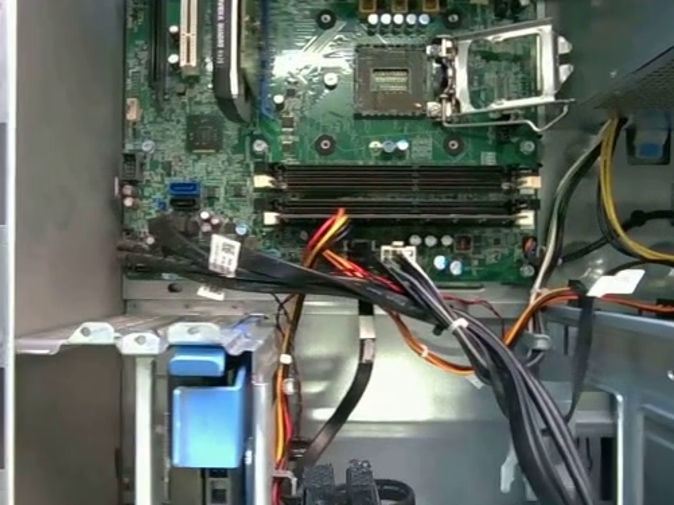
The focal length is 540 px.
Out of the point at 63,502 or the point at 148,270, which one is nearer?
the point at 63,502

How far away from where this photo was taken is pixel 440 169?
31.1 centimetres

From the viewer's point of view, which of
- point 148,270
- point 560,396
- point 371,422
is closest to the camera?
point 560,396

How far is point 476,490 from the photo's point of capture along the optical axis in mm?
330

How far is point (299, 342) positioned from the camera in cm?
32.7

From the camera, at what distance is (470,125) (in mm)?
309

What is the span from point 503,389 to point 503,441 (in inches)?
4.33

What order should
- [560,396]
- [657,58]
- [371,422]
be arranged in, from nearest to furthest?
[657,58] < [560,396] < [371,422]

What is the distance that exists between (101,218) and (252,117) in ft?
0.339

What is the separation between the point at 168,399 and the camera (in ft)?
0.570

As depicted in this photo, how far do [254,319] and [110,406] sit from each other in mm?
108

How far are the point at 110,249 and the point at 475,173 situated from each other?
212 millimetres

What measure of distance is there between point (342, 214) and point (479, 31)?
0.467 feet

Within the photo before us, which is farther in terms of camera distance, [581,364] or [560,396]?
[560,396]

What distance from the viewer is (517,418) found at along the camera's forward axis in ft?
0.735

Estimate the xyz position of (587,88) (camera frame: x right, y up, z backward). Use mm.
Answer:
(127, 83, -280)

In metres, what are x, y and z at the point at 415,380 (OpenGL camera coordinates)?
(0.048, -0.079, -0.331)

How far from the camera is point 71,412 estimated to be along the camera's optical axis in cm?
24.8

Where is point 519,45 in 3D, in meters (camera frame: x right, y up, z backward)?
(0.105, 0.119, -0.316)

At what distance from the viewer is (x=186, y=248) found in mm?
248

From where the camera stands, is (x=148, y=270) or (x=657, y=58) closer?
(x=657, y=58)

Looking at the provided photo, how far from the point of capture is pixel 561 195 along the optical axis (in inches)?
12.39

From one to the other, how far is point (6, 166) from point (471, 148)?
9.56 inches
